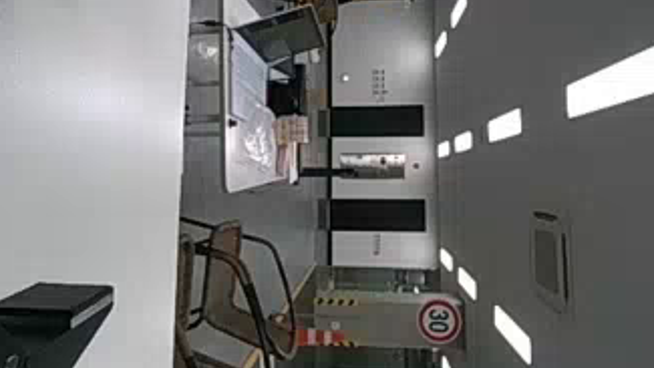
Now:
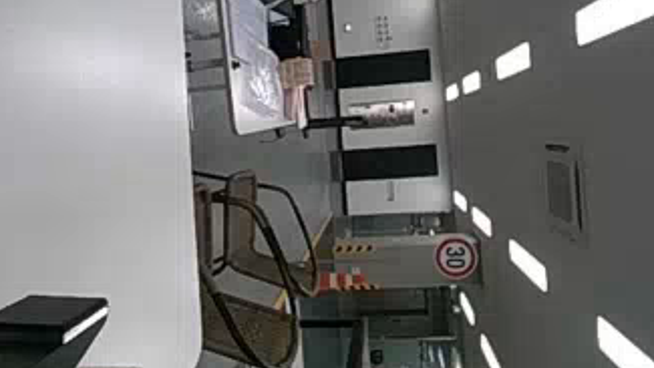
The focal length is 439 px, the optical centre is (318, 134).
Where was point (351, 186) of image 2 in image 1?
[337, 235]
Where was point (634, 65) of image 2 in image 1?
[622, 142]
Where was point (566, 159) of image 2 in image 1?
[553, 229]
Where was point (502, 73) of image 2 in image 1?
[493, 136]
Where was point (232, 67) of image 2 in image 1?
[228, 125]
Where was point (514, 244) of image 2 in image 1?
[499, 310]
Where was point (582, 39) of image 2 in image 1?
[572, 111]
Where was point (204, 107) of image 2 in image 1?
[198, 150]
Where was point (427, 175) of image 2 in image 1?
[415, 231]
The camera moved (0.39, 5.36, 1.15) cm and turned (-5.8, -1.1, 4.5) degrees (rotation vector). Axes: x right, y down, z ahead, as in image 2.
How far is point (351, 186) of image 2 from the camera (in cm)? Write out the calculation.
In image 1: (337, 235)
Lens distortion: small
Without the rotation = (337, 235) rotated by (5.8, 1.1, -4.5) degrees = (351, 187)
Shift in y = 187 − 186 = 1 px, too small to triangulate
Estimated depth ≈ 928.2 cm
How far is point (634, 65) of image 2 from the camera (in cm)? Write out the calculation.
In image 1: (622, 142)
Lens distortion: small
Without the rotation = (622, 142) rotated by (5.8, 1.1, -4.5) degrees = (634, 73)
Shift in y = 73 − 65 = 8 px, too small to triangulate
Estimated depth ≈ 273.5 cm
